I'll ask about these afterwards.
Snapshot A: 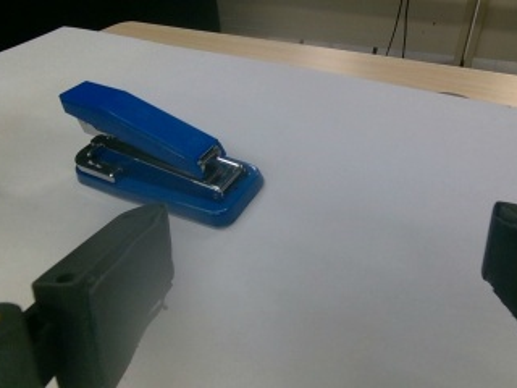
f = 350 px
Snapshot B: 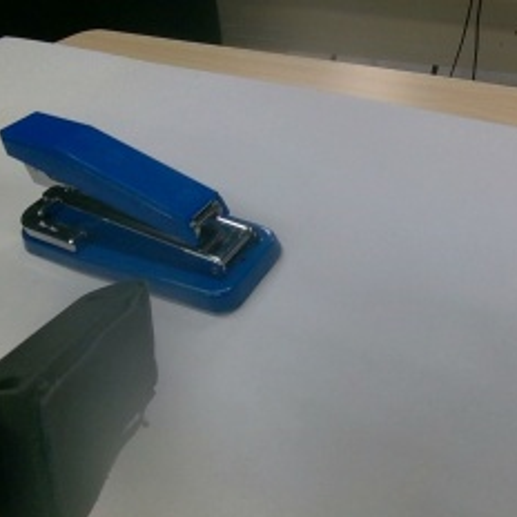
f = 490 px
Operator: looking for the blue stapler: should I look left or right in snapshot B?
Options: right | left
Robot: left
